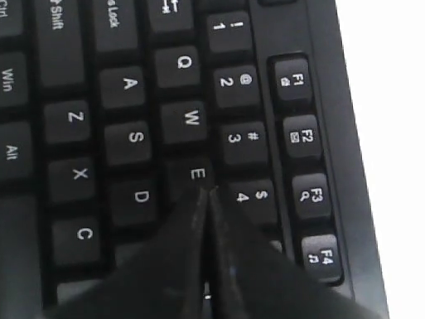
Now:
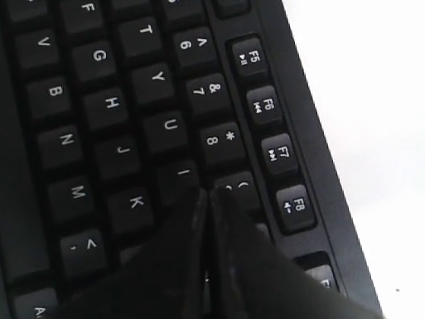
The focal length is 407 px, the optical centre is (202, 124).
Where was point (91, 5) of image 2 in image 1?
hidden
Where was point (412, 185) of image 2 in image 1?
out of view
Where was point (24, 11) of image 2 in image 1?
[71, 251]
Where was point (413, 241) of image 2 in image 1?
out of view
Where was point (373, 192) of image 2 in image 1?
out of view
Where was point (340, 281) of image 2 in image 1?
out of view
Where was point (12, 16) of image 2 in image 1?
[56, 256]
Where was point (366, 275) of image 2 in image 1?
out of view
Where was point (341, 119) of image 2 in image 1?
out of view
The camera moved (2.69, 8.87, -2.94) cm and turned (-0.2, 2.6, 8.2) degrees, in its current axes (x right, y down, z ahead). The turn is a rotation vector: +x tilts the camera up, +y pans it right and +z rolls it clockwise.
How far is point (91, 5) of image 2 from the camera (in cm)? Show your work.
Match in image 1: hidden, so can't triangulate
Estimated depth ≈ 15.8 cm
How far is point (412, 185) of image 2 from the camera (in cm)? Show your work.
Match in image 1: out of view, so can't triangulate
Estimated depth ≈ 17.1 cm
